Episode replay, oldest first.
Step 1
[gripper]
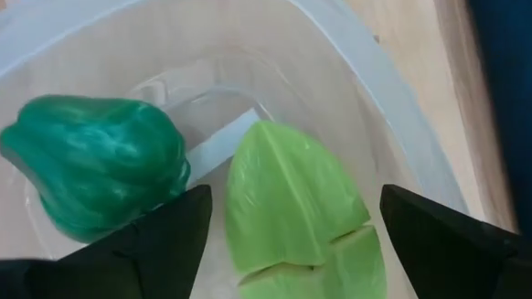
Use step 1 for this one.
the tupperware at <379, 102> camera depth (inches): 4.8
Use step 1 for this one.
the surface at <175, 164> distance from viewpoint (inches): 3.5
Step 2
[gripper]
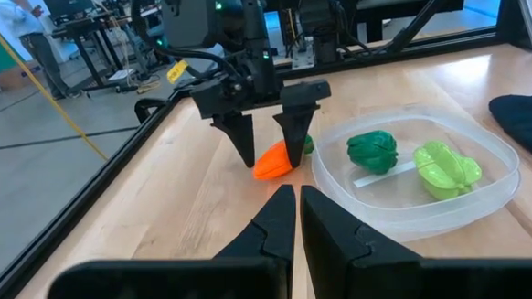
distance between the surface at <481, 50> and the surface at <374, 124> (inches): 13.7
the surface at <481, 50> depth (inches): 22.8
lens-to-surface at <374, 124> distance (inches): 17.2
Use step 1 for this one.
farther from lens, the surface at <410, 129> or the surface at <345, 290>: surface at <410, 129>
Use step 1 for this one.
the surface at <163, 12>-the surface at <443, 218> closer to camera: surface at <443, 218>
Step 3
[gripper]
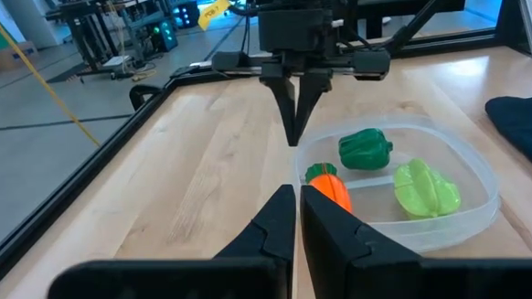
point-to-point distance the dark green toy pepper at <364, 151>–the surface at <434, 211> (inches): 3.8
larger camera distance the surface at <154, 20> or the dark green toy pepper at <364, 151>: surface at <154, 20>
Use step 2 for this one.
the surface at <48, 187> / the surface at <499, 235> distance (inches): 98.1
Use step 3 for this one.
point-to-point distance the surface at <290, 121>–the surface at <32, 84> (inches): 195.3
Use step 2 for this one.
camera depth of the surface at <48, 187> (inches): 81.0
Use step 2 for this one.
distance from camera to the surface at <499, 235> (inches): 9.7
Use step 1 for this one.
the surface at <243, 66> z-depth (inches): 4.6
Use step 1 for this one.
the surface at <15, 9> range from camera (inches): 4.4
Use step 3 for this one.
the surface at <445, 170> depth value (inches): 12.7
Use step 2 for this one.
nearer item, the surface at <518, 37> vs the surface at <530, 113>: surface at <530, 113>
